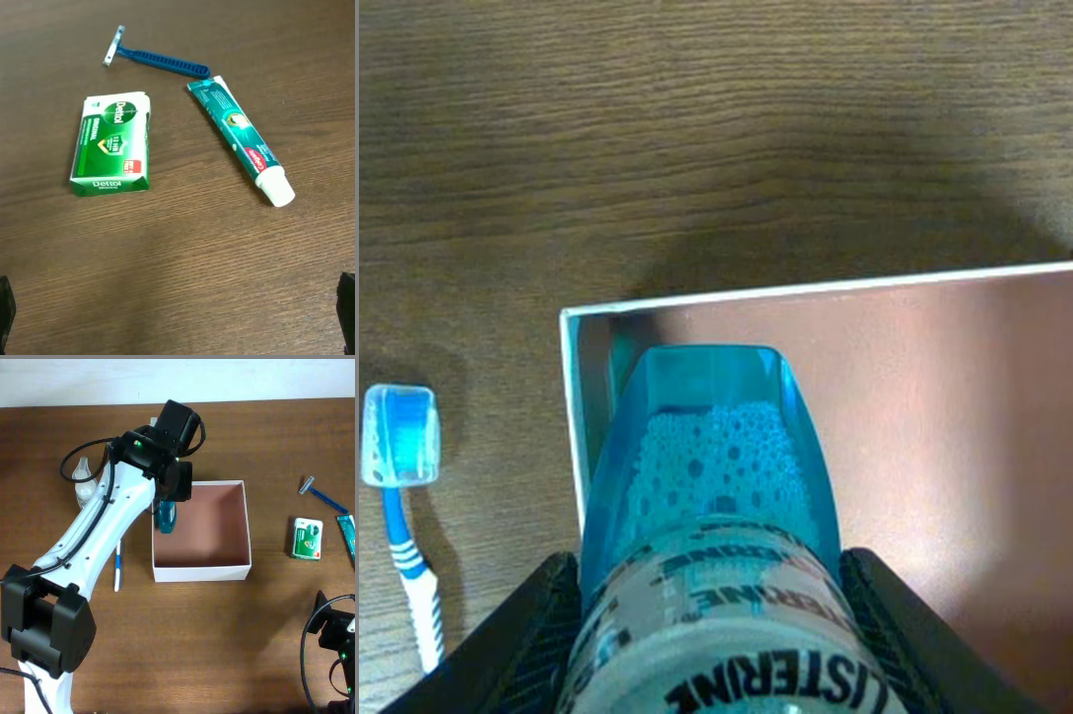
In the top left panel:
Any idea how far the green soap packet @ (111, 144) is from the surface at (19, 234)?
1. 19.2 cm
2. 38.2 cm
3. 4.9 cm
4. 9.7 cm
4
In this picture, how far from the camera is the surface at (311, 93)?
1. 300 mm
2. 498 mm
1
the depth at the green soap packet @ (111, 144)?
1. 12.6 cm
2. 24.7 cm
2
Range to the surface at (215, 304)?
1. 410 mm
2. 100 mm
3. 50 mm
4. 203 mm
4
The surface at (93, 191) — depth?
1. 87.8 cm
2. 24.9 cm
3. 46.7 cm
2
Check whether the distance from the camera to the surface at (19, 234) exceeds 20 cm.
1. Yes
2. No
1
